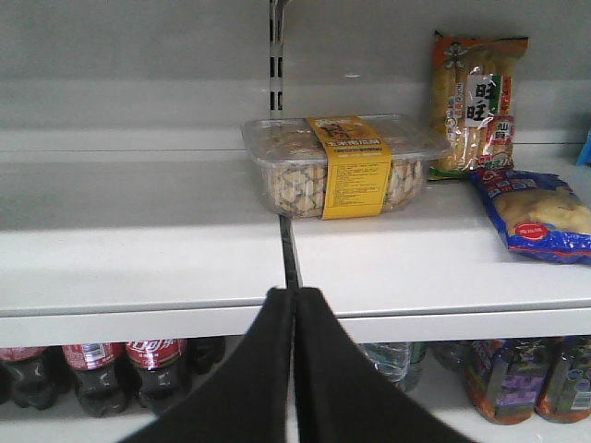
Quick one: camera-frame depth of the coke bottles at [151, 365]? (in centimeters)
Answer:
58.2
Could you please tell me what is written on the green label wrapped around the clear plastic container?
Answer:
The label is yellow-orange, not green.
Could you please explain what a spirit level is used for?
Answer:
A spirit level is used to check whether a surface is perfectly horizontal or vertical.
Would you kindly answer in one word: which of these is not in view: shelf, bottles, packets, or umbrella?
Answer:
Umbrella
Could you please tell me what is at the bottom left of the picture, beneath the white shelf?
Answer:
Dark soda bottles with red labels
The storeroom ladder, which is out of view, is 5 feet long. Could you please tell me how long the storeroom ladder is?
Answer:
5 feet
